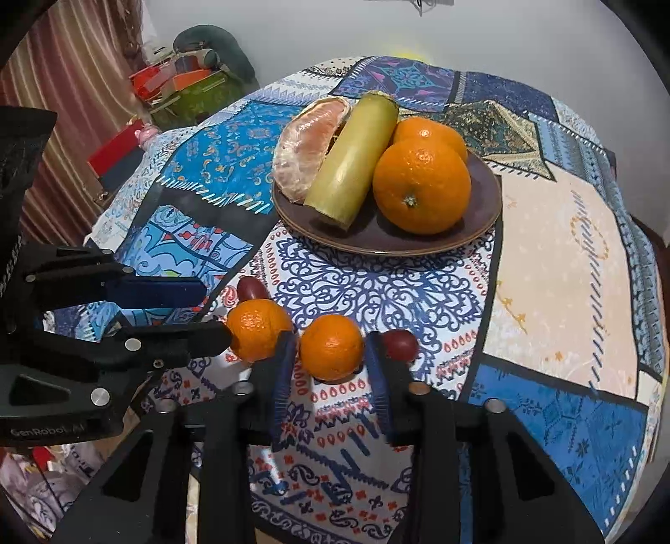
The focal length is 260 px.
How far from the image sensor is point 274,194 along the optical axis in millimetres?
198

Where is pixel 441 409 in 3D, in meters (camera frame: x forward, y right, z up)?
(0.065, 0.034, -0.040)

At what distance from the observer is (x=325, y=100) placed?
0.626ft

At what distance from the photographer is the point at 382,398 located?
78 millimetres

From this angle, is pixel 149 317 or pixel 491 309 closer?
pixel 491 309

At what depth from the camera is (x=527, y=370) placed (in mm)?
112

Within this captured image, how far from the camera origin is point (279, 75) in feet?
3.74

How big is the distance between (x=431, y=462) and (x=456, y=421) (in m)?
0.02

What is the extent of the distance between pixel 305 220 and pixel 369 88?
0.36 metres

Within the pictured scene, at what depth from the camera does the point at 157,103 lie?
3.273 feet

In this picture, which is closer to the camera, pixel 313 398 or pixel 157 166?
pixel 313 398

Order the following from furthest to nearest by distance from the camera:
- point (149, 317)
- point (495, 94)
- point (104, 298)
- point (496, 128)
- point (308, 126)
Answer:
point (495, 94)
point (496, 128)
point (308, 126)
point (149, 317)
point (104, 298)

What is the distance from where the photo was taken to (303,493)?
0.09 metres

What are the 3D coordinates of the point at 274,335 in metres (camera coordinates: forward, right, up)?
(0.127, -0.026, -0.029)

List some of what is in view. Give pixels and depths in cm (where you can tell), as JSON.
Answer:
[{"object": "brown plate", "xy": [486, 209], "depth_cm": 16.2}, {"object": "pale green cut stalk", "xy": [356, 159], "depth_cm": 15.6}, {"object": "peeled pomelo segment", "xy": [310, 147], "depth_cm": 18.9}, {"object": "table", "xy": [557, 268]}]

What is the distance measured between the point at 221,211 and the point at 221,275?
0.261 ft

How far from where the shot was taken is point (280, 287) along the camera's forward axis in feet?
0.55

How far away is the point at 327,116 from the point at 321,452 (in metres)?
0.23
